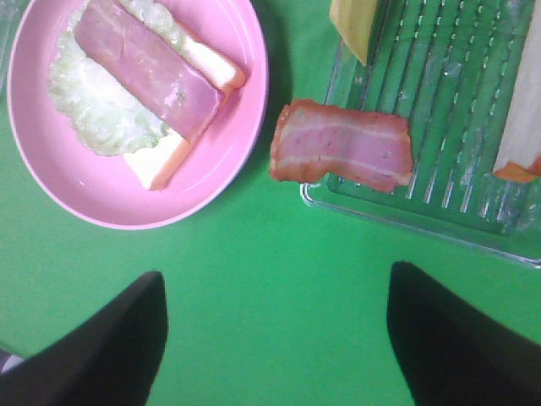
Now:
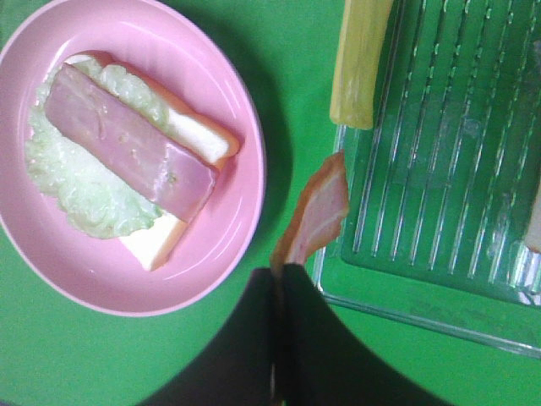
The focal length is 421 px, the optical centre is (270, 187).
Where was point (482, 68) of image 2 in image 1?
[463, 17]
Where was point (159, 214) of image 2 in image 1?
[165, 133]
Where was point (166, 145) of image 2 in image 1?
[180, 65]
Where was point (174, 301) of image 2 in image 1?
[168, 216]
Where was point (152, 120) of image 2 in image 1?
[170, 43]
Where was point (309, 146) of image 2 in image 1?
[308, 83]
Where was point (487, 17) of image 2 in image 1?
out of view
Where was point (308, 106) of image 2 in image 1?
[311, 47]
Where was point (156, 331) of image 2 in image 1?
[146, 258]
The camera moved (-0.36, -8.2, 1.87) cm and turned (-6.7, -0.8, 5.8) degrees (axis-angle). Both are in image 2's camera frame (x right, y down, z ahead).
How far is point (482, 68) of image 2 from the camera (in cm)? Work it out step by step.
In image 1: (463, 17)
Lens distortion: small
Corrected for the turn = (463, 17) rotated by (6.7, 0.8, -5.8) degrees = (460, -65)
Disparity in y = -65 - 68 = -133 px
Pixels from centre = -65 - 187 = -252 px
Depth = (focal length × move down - pixels from centre × move ahead) / disparity = (421 × (-8.2) - (-252) × 1.87) / (-133) = (-3452.2 - (-471.24)) / (-133) = -2980.96 / (-133) = 22.4 cm
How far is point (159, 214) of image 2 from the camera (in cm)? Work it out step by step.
In image 1: (165, 133)
Lens distortion: small
Corrected for the turn = (165, 133) rotated by (6.7, 0.8, -5.8) degrees = (162, 93)
Disparity in y = 93 - 214 = -121 px
Pixels from centre = 93 - 187 = -94 px
Depth = (focal length × move down - pixels from centre × move ahead) / disparity = (421 × (-8.2) - (-94) × 1.87) / (-121) = (-3452.2 - (-175.78)) / (-121) = -3276.42 / (-121) = 27.1 cm
